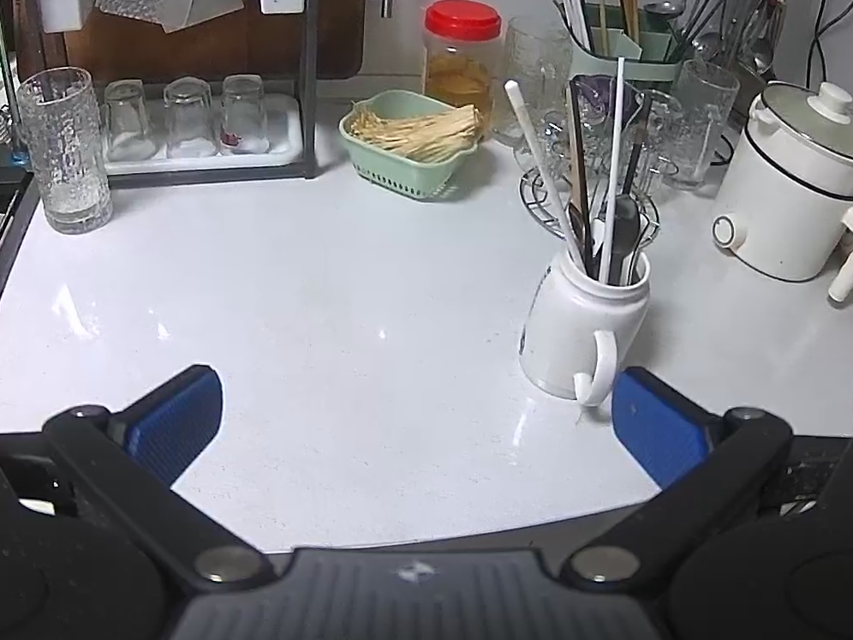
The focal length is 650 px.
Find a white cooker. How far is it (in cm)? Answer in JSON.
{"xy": [802, 167], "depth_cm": 59.6}
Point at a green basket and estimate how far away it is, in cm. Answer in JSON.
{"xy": [417, 179], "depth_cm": 68.8}
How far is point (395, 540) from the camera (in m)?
0.41
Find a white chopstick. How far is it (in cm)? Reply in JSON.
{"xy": [612, 187], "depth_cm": 48.4}
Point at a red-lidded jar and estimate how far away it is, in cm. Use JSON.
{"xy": [464, 56], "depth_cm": 75.4}
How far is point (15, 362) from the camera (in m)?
0.47
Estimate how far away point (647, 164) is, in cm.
71.8
